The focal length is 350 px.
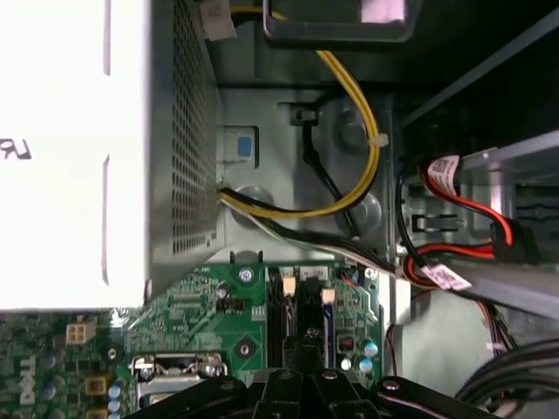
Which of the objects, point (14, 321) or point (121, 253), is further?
point (14, 321)

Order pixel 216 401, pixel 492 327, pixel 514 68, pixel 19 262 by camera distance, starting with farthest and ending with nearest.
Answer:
pixel 492 327 > pixel 514 68 > pixel 216 401 > pixel 19 262

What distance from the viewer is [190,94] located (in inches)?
4.26

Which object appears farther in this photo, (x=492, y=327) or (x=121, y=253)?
(x=492, y=327)

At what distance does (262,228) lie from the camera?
199mm

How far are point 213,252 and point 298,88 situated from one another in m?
0.122

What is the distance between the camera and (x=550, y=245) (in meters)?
0.223

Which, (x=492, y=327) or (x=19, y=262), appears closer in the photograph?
(x=19, y=262)

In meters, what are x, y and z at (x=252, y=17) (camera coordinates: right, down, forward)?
(-0.010, -0.073, 0.134)

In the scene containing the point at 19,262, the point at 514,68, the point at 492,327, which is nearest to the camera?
the point at 19,262

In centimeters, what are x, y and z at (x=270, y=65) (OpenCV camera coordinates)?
(-0.5, -7.7, 18.9)

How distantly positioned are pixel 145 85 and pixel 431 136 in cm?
15.4

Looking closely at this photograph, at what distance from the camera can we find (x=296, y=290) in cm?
20.1

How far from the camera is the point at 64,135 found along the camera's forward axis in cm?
6.4

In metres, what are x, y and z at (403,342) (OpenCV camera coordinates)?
(0.080, 0.086, 0.226)

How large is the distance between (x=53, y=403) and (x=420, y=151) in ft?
0.785

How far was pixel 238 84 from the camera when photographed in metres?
0.217

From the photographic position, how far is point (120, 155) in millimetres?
64

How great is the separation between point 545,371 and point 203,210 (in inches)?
6.23

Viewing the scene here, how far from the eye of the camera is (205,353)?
200 millimetres

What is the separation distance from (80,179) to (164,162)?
0.017 m

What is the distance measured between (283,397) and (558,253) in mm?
223

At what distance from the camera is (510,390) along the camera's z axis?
6.21 inches
